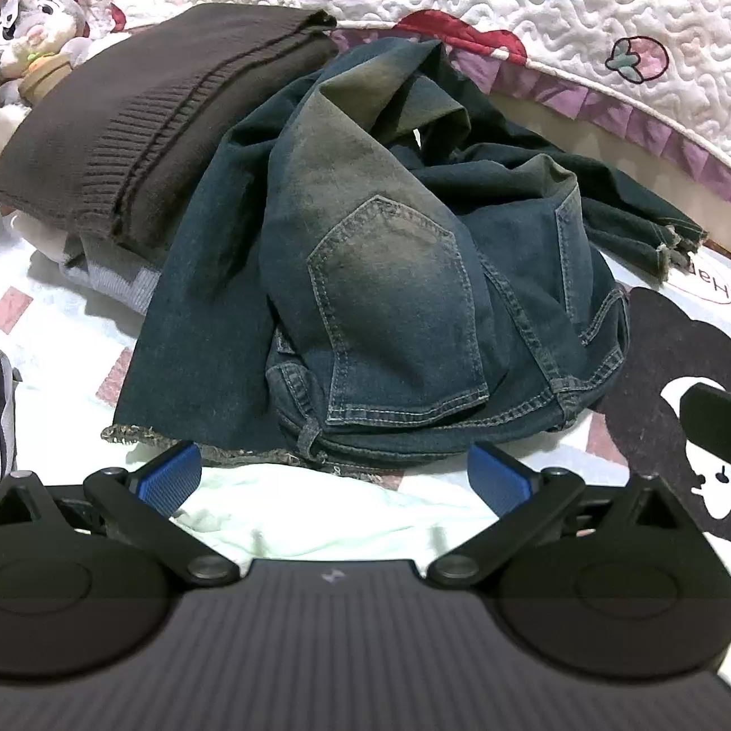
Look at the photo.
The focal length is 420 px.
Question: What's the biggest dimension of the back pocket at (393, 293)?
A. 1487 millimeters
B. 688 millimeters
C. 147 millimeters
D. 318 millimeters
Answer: C.

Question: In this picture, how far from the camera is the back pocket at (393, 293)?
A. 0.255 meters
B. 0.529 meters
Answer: A.

